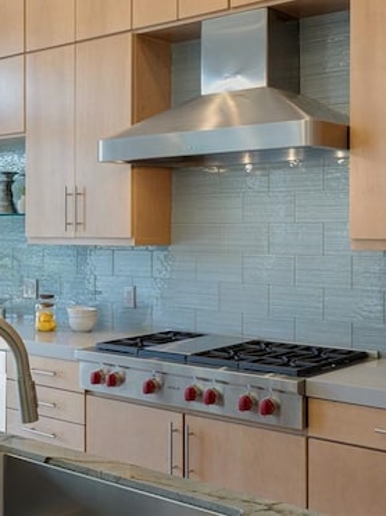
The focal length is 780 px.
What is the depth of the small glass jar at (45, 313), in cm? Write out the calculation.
Opposite edges: (46, 293), (46, 332)
True size ≈ 20.1 cm
Size in pixels = 332 - 293 = 39 px
Depth = focal length × true size / size in pixels = 780 × 20.1 / 39 = 402.0 cm
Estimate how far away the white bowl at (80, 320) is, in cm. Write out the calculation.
Opposite edges: (67, 318), (98, 318)
True size ≈ 15.4 cm
Size in pixels = 98 - 67 = 31 px
Depth = focal length × true size / size in pixels = 780 × 15.4 / 31 = 387.5 cm
